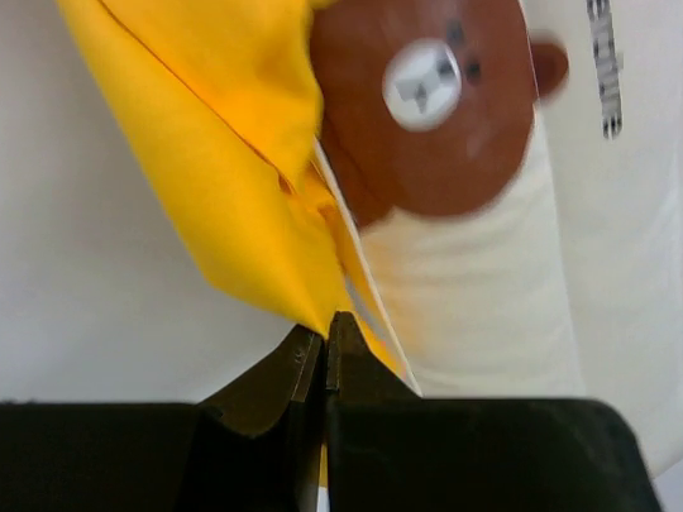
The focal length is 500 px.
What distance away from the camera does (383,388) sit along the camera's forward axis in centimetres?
8.7

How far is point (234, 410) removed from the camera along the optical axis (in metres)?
0.08

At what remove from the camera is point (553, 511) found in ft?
0.10

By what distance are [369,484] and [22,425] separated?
2.4 centimetres

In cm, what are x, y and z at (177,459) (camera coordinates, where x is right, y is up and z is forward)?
(-1.1, -1.3, 3.2)

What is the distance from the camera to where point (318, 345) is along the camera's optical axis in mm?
113

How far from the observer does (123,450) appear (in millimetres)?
32

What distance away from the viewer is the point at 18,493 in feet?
0.10

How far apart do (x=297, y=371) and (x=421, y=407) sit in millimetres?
65

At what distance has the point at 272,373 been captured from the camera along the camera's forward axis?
0.311ft

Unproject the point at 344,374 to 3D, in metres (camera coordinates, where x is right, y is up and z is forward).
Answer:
(0.001, -0.022, 0.093)

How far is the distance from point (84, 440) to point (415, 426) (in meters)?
0.02

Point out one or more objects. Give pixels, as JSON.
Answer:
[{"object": "pillow", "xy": [485, 286]}]

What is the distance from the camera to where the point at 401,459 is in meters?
0.03

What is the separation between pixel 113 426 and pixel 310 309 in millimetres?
103
